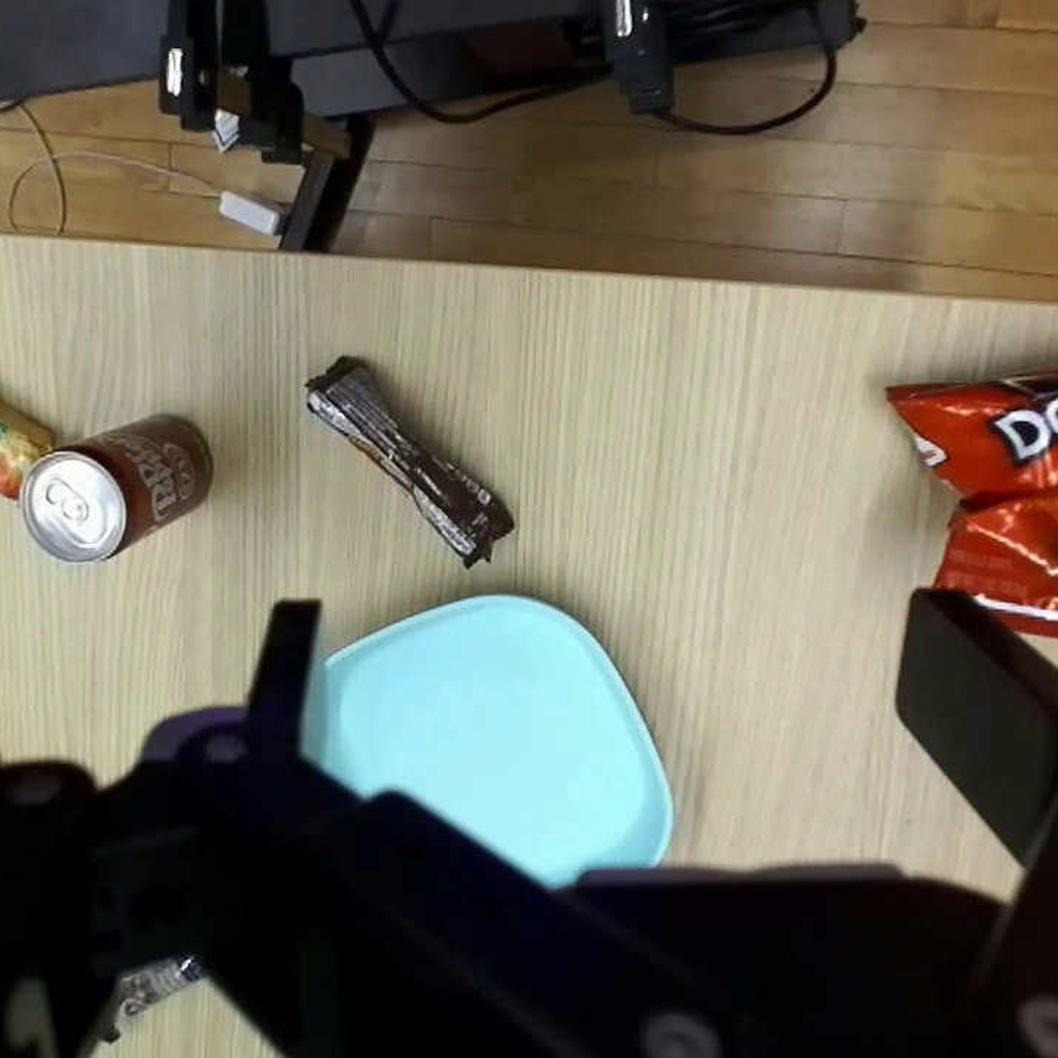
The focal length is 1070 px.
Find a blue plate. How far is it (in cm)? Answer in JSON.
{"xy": [504, 735], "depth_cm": 59.2}
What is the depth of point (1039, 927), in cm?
7.8
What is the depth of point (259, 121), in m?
0.55
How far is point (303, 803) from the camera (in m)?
0.10
